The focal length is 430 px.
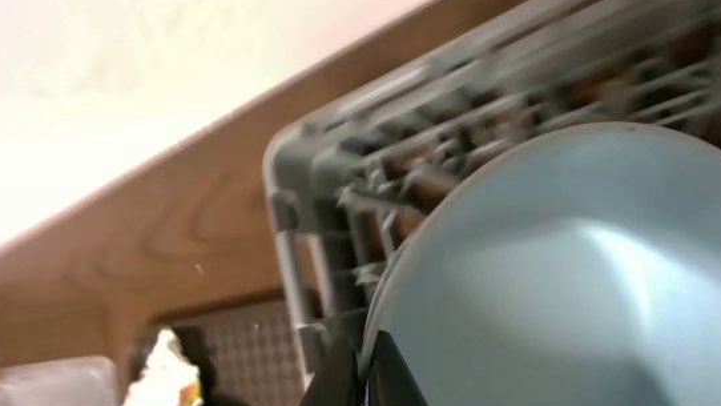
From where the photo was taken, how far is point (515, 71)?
276 millimetres

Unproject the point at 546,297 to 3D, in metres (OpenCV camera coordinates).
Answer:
(0.051, 0.026, 0.119)

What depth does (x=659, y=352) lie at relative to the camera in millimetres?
120

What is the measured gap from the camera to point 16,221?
63.1cm

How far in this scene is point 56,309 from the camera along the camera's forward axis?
63.3 centimetres

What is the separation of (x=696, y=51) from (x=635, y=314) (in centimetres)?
22.8

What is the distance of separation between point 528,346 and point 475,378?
0.061 feet

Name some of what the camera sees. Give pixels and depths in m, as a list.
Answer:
- small pale blue bowl (571,293): 0.120 m
- grey dishwasher rack (330,173): 0.357 m

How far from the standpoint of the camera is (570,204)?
113 mm

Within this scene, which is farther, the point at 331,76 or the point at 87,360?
the point at 87,360

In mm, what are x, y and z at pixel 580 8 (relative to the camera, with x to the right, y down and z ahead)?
(123, -109, 243)

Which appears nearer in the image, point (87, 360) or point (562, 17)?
point (562, 17)

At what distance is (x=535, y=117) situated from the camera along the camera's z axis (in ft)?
1.000

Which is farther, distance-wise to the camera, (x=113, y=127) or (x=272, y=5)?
(x=113, y=127)

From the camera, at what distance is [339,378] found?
7.1cm

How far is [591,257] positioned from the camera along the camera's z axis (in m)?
0.119

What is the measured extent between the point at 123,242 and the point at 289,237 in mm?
370

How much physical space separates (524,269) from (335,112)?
0.195 metres
